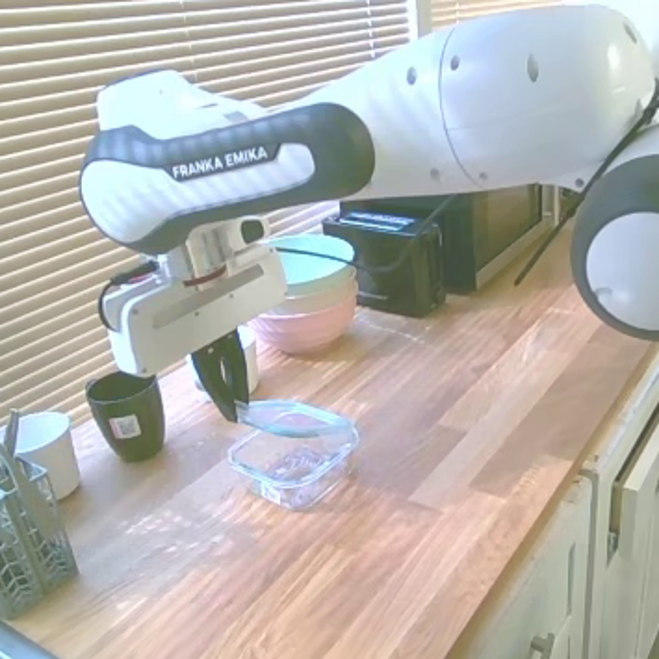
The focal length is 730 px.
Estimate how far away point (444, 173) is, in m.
0.485
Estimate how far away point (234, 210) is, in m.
0.513
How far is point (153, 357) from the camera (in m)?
0.684
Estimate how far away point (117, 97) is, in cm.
61.9
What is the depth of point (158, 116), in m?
0.627
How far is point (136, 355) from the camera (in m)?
0.670
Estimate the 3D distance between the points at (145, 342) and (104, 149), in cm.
20.4
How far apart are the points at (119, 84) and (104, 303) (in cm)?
19.0
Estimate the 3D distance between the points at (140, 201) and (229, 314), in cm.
23.1
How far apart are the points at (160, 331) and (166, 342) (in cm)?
1.3
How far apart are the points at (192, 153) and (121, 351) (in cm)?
25.0
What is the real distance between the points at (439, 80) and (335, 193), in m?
0.099
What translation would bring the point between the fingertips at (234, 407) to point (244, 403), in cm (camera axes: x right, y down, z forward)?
1.1, -0.4, -0.5
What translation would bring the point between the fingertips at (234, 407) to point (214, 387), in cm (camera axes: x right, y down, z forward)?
-1.5, -2.4, -2.6
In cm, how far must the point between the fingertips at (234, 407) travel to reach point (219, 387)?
4.2
